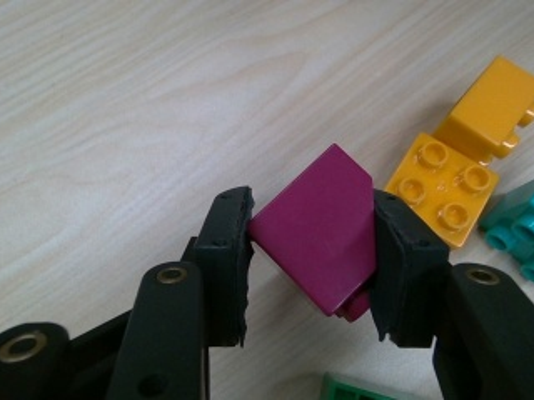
(1) Is this statement true or false: the magenta sloped block near (311,229) is not to the right of the yellow studded block near (444,185)?
(A) true (B) false
Solution: (A)
(2) If a robot used the magenta sloped block near (311,229)'s position as its estimate of where the yellow studded block near (444,185) is, which way would that estimate be off in the image, left or right?
(A) left (B) right
Solution: (A)
